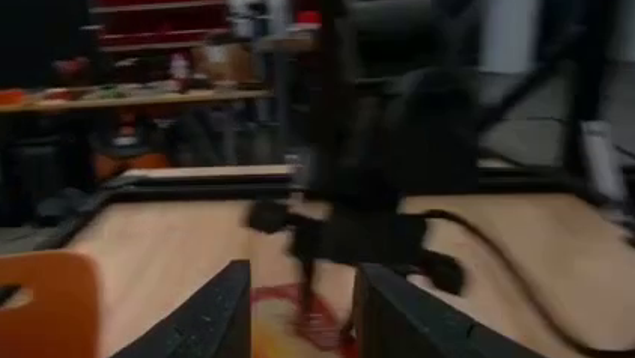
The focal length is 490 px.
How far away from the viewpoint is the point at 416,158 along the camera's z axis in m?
0.309

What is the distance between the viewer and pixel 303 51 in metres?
2.608

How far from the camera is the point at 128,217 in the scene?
0.713m

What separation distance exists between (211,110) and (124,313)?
2692mm

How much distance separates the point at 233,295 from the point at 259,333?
37.3 cm

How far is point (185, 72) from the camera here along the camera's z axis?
2.855 metres

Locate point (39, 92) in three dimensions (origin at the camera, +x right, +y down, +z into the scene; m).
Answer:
(-1.691, -0.531, 2.822)

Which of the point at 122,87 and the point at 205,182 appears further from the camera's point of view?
the point at 122,87

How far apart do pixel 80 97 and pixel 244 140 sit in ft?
3.436

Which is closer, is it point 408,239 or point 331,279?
point 408,239

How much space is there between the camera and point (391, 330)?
0.083 metres

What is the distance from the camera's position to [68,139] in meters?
2.656

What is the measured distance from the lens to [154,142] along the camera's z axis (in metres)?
2.751

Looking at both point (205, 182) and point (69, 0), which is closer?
point (205, 182)

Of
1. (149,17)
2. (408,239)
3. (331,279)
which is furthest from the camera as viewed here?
(149,17)

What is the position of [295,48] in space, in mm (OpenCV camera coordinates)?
(-118, -662, 2521)

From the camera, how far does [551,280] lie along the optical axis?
0.527 meters

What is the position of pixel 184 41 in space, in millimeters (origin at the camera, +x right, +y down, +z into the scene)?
(-964, -992, 3475)

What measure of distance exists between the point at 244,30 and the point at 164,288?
2429 millimetres

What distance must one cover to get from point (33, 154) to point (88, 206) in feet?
7.276

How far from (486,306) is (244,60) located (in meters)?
2.517

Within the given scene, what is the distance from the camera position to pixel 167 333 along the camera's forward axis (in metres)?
0.067

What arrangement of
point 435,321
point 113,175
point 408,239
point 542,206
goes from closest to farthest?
point 435,321
point 408,239
point 542,206
point 113,175
